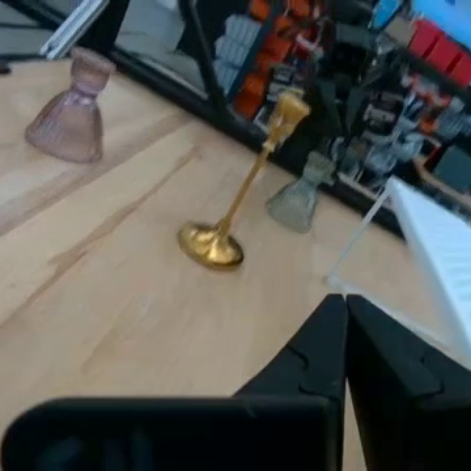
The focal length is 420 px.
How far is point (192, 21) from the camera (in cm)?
65.7
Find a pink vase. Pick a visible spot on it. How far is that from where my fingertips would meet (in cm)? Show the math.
Where the fingertips would meet: pixel (341, 308), depth: about 10.9 cm
Pink vase: pixel (64, 132), depth: about 40.1 cm
Ahead = object depth - fingertip depth = 40.1 - 10.9 = 29.2 cm
Right of the fingertips: about -23.6 cm
Down from the fingertips: about -11.8 cm
Distance = sqrt(ahead^2 + right^2 + down^2) = sqrt(29.2^2 + (-23.6)^2 + (-11.8)^2) = 39.4 cm
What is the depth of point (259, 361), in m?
0.328
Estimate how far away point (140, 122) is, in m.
0.577
